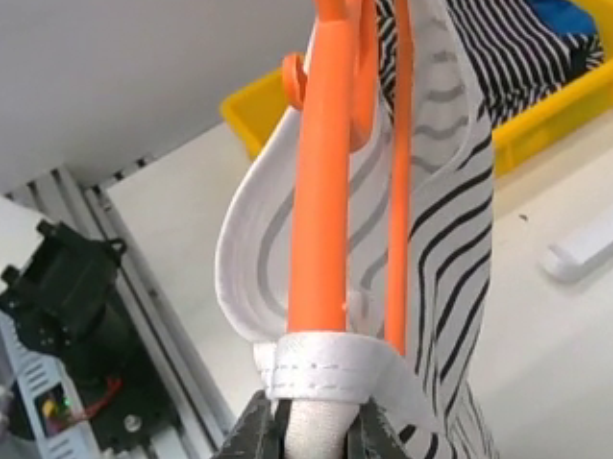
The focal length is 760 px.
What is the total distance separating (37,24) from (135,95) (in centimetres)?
13.3

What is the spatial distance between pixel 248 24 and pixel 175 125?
0.149 metres

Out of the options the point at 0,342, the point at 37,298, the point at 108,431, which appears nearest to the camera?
the point at 37,298

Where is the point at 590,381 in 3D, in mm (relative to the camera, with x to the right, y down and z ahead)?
(211, 112, 542)

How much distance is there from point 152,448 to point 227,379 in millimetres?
83

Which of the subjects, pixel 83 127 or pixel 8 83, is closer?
pixel 8 83

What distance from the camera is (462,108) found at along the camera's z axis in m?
0.207

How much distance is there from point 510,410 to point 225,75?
1.822 feet

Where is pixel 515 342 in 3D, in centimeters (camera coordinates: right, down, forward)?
(16.5, 8.9, 58.1)

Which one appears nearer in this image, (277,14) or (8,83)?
(8,83)

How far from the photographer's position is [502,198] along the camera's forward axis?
68.4 cm

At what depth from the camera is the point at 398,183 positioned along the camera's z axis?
0.620 ft

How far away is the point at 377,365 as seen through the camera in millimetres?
120

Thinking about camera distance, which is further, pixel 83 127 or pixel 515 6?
pixel 83 127

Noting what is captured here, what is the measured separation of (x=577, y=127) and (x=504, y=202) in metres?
0.110

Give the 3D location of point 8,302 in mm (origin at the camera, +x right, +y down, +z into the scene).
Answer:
(-220, 55, 563)

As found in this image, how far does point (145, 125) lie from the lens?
0.915m

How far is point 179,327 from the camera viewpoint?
2.261ft

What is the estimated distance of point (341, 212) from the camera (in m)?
0.125

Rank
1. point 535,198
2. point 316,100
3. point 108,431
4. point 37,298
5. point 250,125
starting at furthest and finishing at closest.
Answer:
point 250,125 > point 535,198 > point 108,431 > point 37,298 > point 316,100

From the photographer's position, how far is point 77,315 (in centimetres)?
57.3

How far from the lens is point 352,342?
0.117 meters

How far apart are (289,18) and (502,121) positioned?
1.107ft
